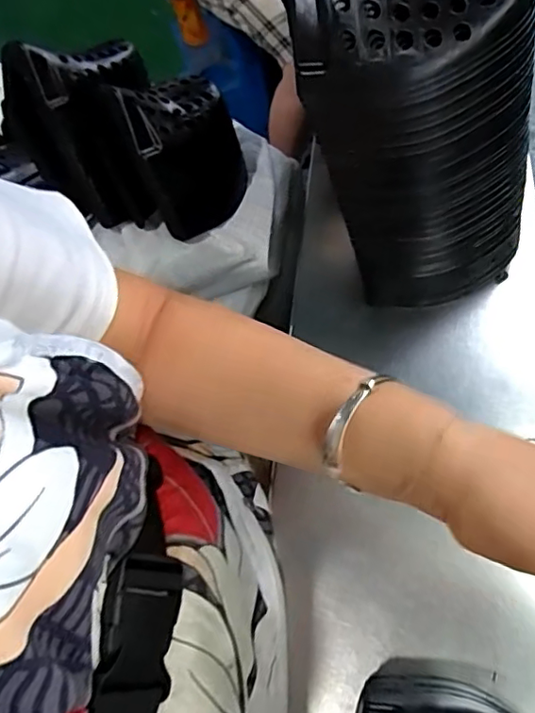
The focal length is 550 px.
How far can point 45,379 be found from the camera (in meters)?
0.208

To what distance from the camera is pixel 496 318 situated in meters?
0.472

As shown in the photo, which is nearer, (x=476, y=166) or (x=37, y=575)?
(x=37, y=575)

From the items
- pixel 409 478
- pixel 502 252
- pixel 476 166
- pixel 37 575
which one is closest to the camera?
pixel 37 575

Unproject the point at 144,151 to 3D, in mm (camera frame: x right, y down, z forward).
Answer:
(-92, -179, 487)

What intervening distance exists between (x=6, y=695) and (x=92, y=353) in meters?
0.108

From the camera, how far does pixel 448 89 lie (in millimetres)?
295

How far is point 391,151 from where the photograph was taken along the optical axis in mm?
330

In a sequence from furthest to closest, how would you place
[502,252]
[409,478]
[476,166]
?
[502,252] > [476,166] > [409,478]

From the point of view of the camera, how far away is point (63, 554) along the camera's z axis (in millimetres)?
212

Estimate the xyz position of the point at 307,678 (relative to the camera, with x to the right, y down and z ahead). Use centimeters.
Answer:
(3.6, 20.5, 38.6)

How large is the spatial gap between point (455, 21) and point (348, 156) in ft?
0.334

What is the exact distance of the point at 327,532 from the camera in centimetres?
42.8

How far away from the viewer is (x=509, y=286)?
47.5 centimetres

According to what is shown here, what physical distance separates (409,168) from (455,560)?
0.923 feet

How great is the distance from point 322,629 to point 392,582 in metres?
0.056

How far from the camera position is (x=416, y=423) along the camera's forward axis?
0.741 feet

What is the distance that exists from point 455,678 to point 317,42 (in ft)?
1.320

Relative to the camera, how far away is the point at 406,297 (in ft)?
1.528

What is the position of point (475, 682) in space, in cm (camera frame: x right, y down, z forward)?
(14.1, 20.7, 35.8)

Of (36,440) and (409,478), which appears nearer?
(36,440)

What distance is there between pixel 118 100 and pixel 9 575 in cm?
38.8
